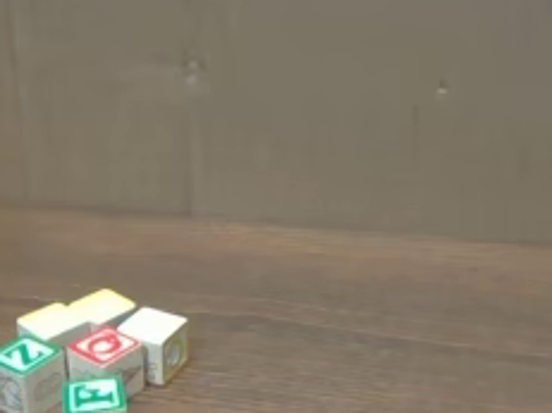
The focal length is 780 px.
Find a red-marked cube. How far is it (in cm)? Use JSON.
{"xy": [108, 352], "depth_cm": 41.8}
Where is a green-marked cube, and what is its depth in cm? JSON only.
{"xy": [27, 366], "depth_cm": 40.3}
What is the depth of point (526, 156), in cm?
58.1
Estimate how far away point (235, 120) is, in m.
0.62
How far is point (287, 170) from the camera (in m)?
0.63
